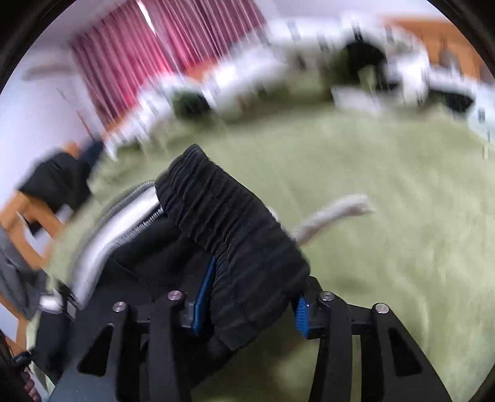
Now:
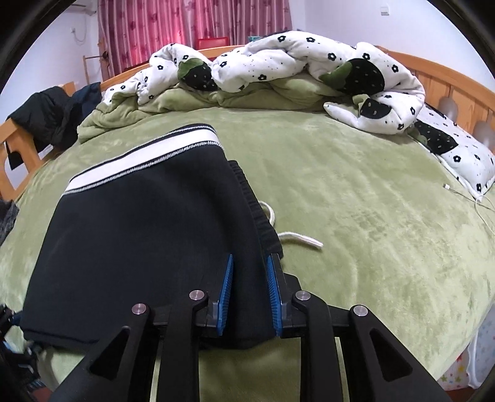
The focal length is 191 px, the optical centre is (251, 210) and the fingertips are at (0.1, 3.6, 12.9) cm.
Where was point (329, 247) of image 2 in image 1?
[391, 291]
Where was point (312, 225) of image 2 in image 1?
[367, 262]
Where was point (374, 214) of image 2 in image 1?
[432, 224]
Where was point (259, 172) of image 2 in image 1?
[286, 201]
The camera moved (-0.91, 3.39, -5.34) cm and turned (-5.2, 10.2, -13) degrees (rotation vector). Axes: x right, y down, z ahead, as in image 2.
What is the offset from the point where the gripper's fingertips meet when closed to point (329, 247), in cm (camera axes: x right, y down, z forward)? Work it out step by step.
Same point in image 1: (391, 291)
Lens distortion: too large to triangulate
Depth ~ 18.6 cm
Right of the camera ~ 8.2 cm
Down from the camera ~ 3.8 cm
Offset = (right, down, depth) - fingertips = (8.2, 3.8, 18.6) - (0.1, 3.6, 12.9) = (8.1, 0.2, 5.7) cm
Is that point where the fingertips would close? no
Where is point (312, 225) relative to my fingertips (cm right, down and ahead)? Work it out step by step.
Same point in image 1: (367, 262)
Lens distortion: too large to triangulate
Depth ~ 20.9 cm
Right of the camera ~ 6.9 cm
Down from the camera ~ 1.7 cm
Offset = (right, down, depth) - fingertips = (6.9, 1.7, 20.9) - (0.1, 3.6, 12.9) = (6.8, -1.9, 8.0) cm
Is that point where the fingertips would close? no
